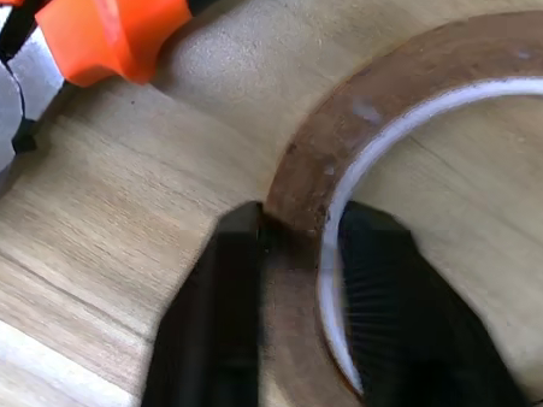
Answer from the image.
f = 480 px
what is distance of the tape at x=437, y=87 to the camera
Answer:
93 millimetres
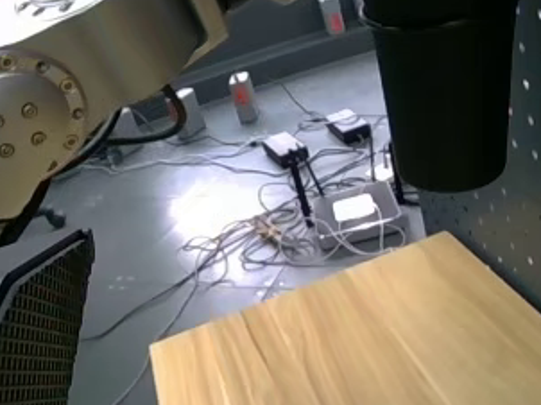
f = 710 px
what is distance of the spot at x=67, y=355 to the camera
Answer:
90 millimetres
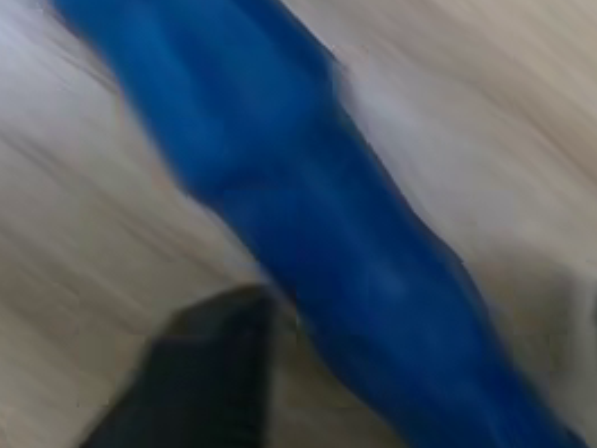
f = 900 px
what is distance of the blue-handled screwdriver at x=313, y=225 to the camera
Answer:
90 millimetres
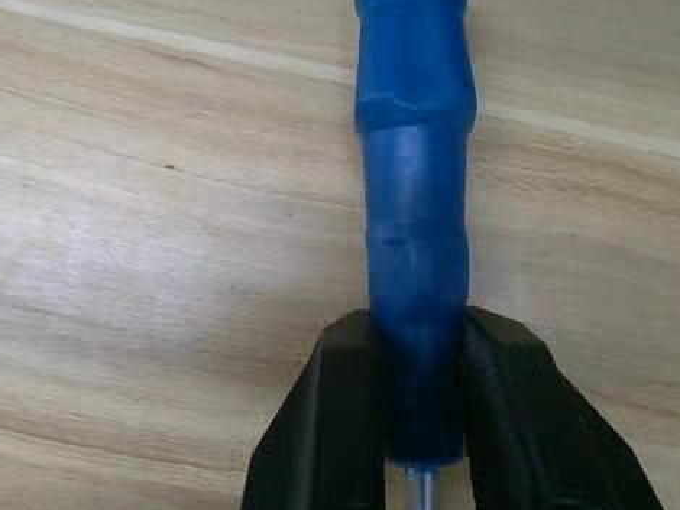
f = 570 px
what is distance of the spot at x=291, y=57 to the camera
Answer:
115 millimetres
